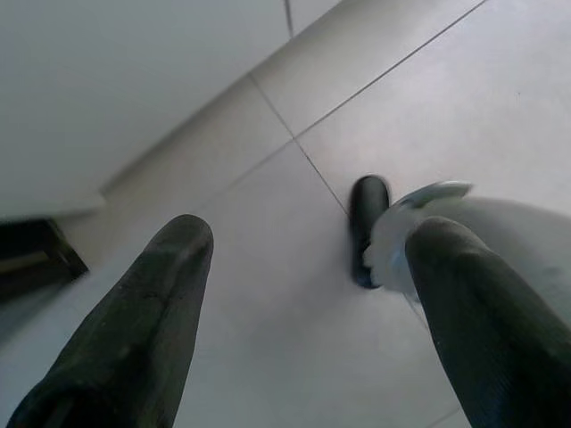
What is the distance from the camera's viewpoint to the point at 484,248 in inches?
3.17

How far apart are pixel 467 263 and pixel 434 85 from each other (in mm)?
607

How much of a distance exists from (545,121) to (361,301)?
427 millimetres

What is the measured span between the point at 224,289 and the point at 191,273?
1.976 feet

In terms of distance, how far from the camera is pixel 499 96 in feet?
1.959

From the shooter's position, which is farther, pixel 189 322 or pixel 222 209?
pixel 222 209

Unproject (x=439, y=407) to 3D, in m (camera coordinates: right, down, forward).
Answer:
(0.267, 0.343, 0.640)

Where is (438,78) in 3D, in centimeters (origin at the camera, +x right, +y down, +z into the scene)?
(24.9, -22.3, 60.1)

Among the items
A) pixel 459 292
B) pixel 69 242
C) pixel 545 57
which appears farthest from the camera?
pixel 69 242

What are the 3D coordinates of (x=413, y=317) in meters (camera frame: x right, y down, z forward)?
(0.217, 0.182, 0.632)

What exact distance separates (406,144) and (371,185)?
9.4 cm

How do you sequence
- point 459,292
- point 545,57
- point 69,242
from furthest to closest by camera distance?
point 69,242 → point 545,57 → point 459,292

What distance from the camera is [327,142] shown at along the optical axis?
0.625 metres

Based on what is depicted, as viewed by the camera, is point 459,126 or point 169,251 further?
point 459,126

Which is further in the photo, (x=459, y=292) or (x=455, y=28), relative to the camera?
(x=455, y=28)

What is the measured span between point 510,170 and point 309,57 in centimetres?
38.8

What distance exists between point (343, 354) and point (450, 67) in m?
0.523

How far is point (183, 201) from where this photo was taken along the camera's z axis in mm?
656

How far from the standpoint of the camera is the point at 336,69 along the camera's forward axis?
0.614m

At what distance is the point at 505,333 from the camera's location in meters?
0.064

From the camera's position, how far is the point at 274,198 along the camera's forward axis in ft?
2.101

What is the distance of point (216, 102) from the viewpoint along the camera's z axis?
25.08 inches

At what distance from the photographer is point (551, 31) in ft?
1.920
